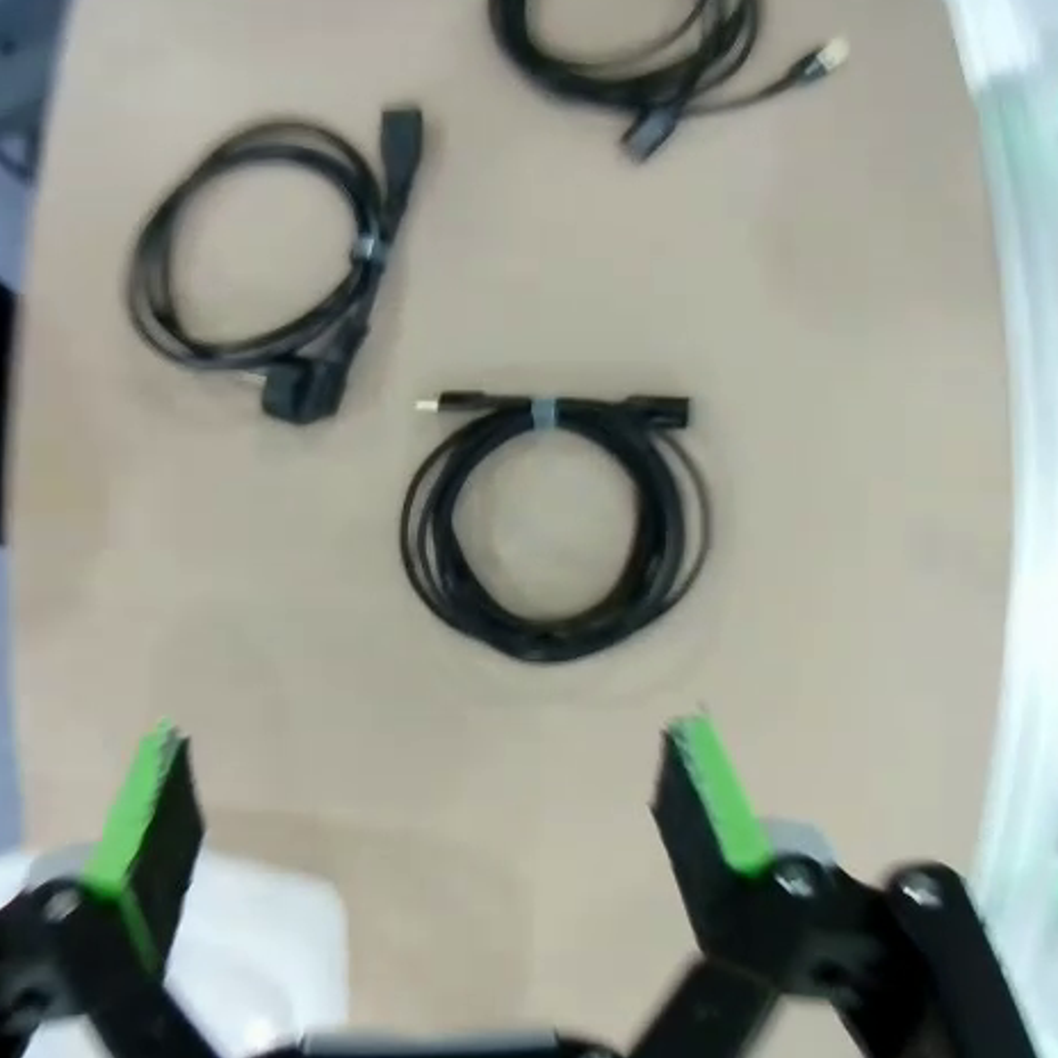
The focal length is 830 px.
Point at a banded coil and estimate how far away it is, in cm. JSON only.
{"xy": [550, 527], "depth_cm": 42.3}
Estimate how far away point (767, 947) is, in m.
0.084
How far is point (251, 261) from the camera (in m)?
0.456
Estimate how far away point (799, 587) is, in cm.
39.6
